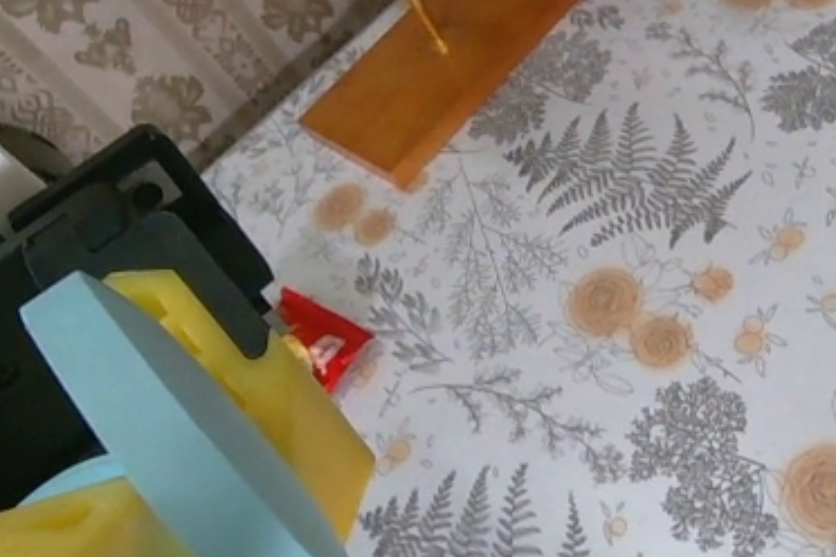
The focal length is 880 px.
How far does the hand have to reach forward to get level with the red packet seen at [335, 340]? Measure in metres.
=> 0.340 meters.
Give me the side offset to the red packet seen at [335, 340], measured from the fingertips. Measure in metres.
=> 0.105 meters to the left.
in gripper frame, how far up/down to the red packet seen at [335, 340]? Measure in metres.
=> 0.220 meters down.
